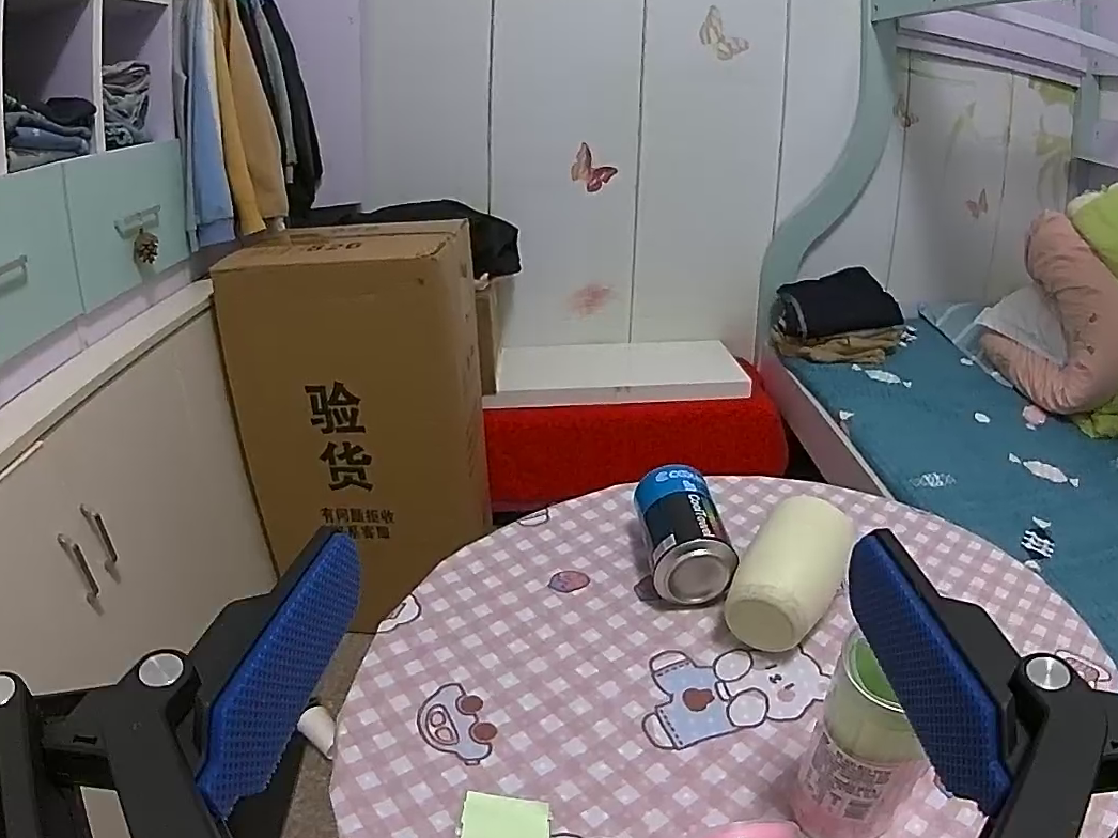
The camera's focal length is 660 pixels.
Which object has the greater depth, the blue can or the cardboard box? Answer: The cardboard box
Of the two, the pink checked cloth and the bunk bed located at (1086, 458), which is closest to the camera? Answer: The pink checked cloth
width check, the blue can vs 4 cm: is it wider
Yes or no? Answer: Yes
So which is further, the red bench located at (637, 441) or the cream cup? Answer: The red bench
